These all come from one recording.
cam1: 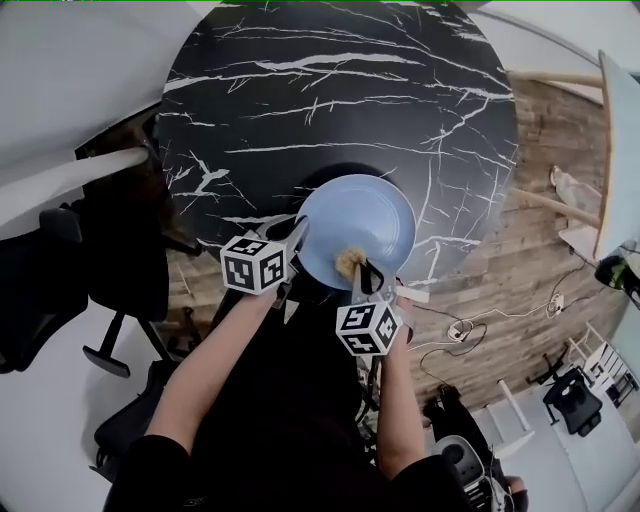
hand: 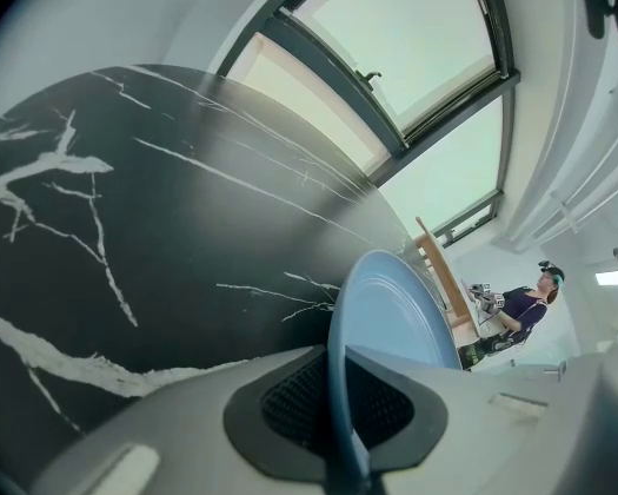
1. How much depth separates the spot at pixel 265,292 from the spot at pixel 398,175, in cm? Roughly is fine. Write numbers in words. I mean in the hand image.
Ninety-six centimetres.
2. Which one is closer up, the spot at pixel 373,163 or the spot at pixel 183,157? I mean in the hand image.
The spot at pixel 183,157.
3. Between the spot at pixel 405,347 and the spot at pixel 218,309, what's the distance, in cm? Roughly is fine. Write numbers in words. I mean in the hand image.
Eighteen centimetres.
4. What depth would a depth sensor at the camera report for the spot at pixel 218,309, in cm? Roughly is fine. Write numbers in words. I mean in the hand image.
Eight centimetres.
